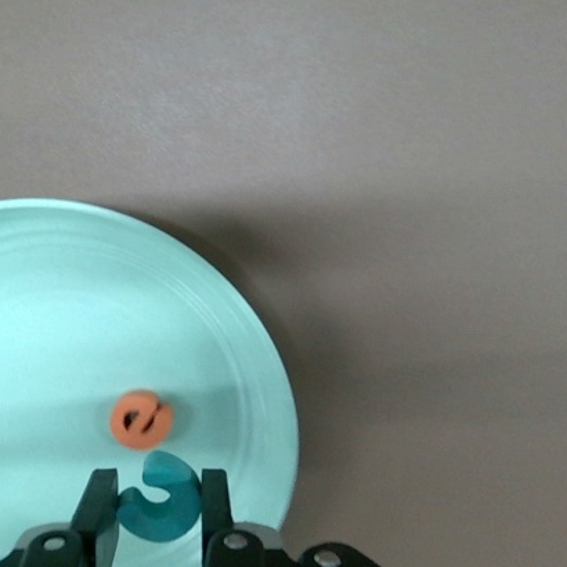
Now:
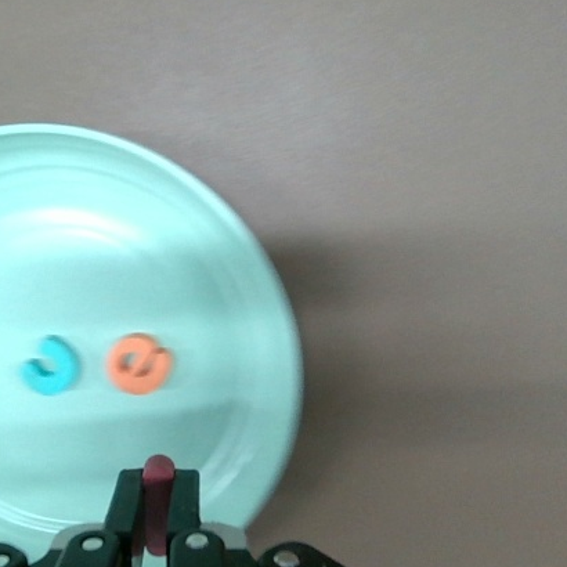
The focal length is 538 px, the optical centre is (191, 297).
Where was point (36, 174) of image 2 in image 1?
[26, 237]
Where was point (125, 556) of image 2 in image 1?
on the gripper
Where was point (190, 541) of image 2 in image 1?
on the gripper
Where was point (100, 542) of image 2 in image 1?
on the gripper
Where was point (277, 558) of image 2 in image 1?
on the gripper
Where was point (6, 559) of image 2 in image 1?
on the gripper
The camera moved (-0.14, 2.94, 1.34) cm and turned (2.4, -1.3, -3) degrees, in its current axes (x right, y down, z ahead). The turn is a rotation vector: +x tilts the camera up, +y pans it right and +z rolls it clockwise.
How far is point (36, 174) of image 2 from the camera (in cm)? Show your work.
Same point in image 1: (26, 237)
Lens distortion: small
Corrected for the turn = (26, 237) rotated by (-2.4, 1.3, 3) degrees = (43, 252)
Parallax in y = 252 - 174 = 78 px
Pixels from centre = 252 - 297 = -45 px
Depth = (focal length * move down - pixels from centre * move ahead) / parallax = (538 * 2.94 - (-45) * 1.34) / 78 = (1581.72 - (-60.3)) / 78 = 1642.02 / 78 = 21.1 cm
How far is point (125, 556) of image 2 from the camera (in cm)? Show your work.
Same point in image 1: it moves with the camera, so can't triangulate
Depth by eye: about 12.4 cm
